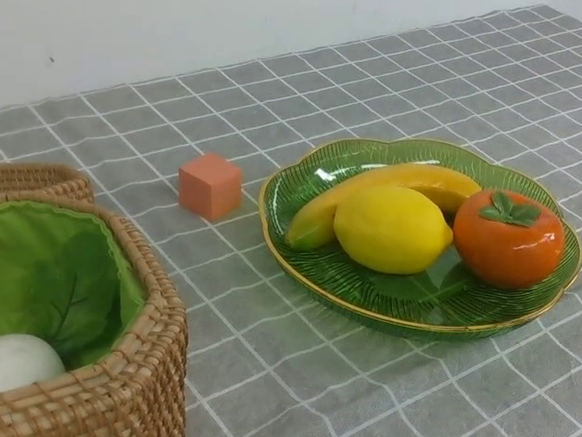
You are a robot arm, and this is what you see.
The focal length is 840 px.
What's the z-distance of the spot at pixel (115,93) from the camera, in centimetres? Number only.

85.2

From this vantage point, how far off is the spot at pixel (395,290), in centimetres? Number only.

61.9

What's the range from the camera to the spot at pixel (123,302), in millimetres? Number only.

438

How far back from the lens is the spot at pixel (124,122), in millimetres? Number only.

812

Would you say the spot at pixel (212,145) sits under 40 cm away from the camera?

No.

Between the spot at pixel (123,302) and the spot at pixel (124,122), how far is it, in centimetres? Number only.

40.3

